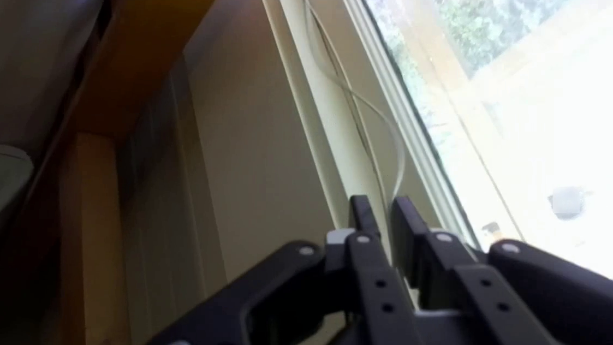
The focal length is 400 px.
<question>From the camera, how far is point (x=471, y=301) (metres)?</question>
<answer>0.091 m</answer>
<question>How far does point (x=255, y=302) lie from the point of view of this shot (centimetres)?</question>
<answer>9.8 cm</answer>
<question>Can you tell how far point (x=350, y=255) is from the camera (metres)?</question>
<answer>0.119 m</answer>
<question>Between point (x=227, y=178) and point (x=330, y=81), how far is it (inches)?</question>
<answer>5.4 in</answer>
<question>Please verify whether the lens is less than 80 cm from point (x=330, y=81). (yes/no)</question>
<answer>yes</answer>
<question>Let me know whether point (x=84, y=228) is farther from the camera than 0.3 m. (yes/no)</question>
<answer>yes</answer>
